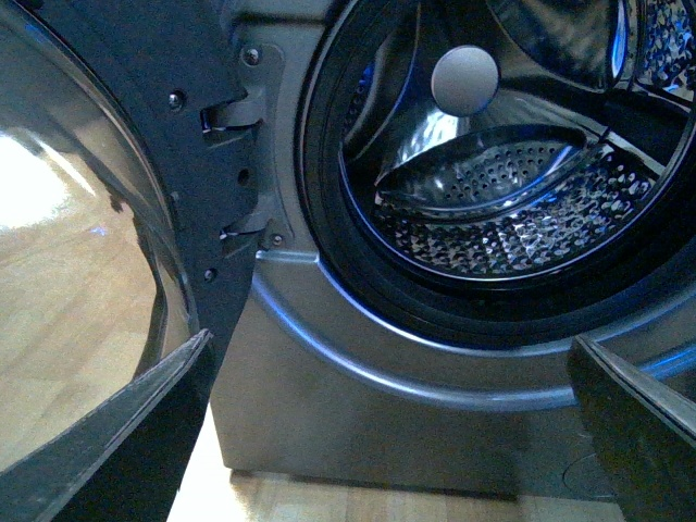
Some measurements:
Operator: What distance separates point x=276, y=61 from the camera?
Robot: 11.9 inches
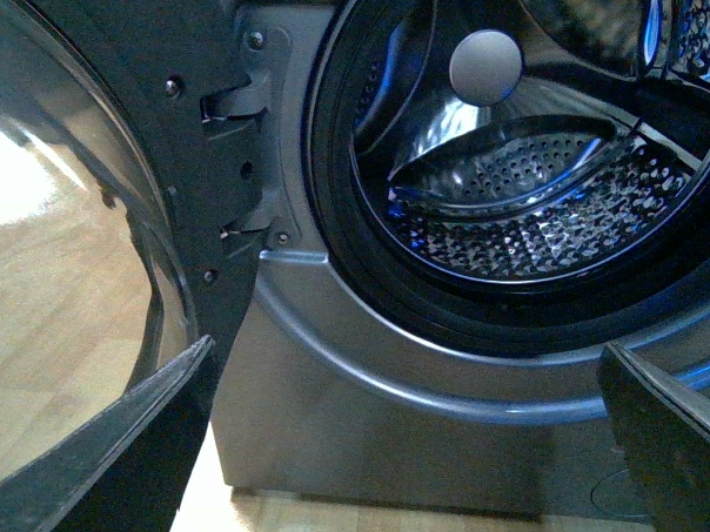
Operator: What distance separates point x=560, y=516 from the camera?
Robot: 22.9 inches
